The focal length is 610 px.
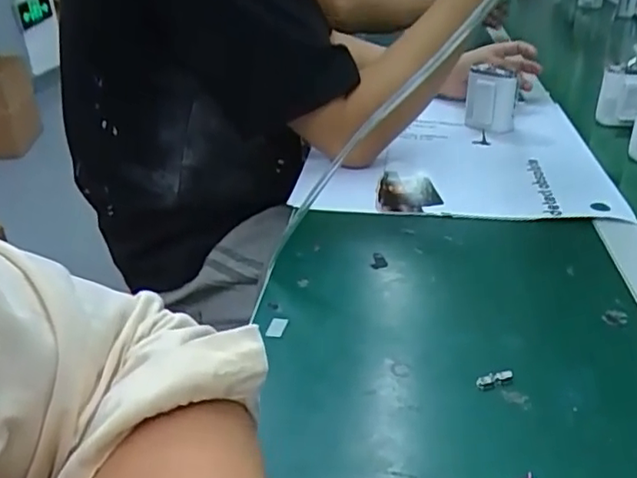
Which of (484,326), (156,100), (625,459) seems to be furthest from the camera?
(156,100)

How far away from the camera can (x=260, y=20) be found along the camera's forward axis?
56.2 centimetres

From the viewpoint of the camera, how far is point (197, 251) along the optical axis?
783 mm

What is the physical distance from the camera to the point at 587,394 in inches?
15.04

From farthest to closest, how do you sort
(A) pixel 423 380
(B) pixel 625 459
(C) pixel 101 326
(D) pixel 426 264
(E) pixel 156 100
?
(E) pixel 156 100
(D) pixel 426 264
(A) pixel 423 380
(B) pixel 625 459
(C) pixel 101 326

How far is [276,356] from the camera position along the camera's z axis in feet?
1.395

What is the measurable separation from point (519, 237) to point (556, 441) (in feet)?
0.812

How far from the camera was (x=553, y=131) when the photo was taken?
78.1cm

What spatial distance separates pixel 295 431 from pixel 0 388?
0.168 m

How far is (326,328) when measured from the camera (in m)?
0.459

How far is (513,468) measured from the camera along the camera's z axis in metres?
0.333

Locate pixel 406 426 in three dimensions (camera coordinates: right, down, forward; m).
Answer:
(0.052, 0.112, 0.363)

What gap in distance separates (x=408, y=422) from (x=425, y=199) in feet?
1.013

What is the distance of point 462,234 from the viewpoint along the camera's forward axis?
579 mm

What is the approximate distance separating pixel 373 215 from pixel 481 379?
25.3 cm

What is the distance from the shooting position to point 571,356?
0.416 meters

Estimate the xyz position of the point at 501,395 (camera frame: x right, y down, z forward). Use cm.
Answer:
(11.7, 10.0, 38.2)

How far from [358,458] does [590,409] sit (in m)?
0.152

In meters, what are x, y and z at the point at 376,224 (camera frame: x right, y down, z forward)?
(0.057, -0.014, 0.598)

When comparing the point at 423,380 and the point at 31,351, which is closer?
the point at 31,351

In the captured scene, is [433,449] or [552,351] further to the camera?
[552,351]

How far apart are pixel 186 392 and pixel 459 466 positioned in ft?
0.541

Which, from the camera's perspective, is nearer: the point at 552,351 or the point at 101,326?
the point at 101,326
